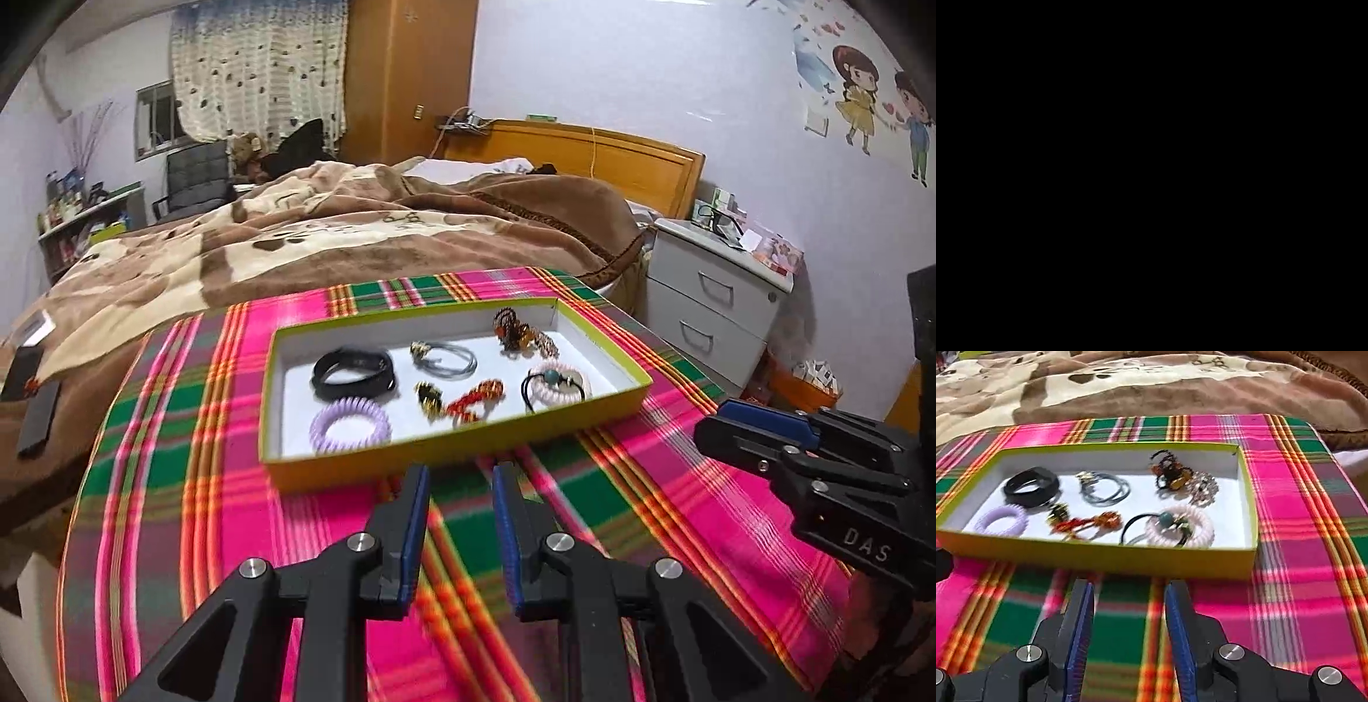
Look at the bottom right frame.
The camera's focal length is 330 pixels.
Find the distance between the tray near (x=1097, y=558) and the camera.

Approximately 0.24 m.

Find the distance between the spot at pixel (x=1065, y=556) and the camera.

Approximately 0.24 m.

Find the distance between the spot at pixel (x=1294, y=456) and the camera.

Approximately 0.36 m.

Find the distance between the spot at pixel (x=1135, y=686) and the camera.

Approximately 0.18 m.

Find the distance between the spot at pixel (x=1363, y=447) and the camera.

Approximately 0.58 m.

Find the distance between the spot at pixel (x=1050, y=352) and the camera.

Approximately 1.16 m.

